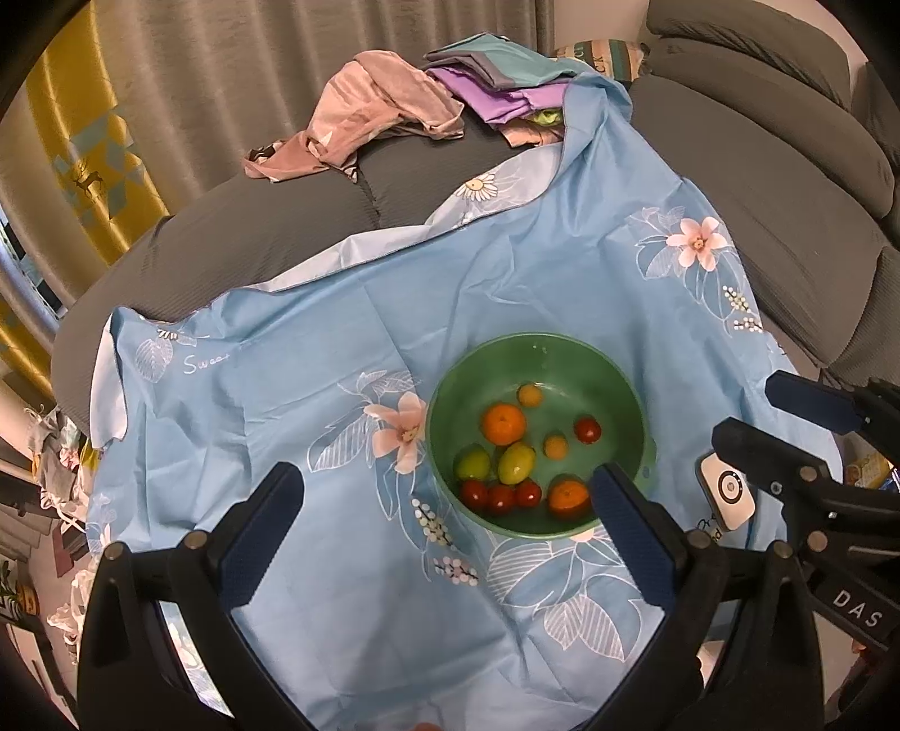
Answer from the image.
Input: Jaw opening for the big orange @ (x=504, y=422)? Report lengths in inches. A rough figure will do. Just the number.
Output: 2
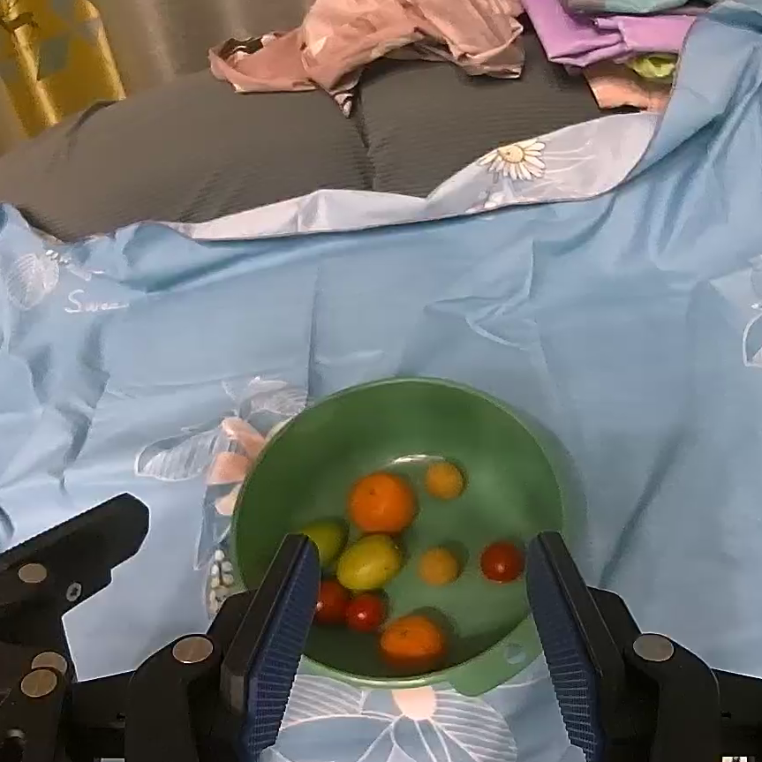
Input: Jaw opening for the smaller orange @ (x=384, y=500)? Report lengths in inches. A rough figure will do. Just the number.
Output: 2
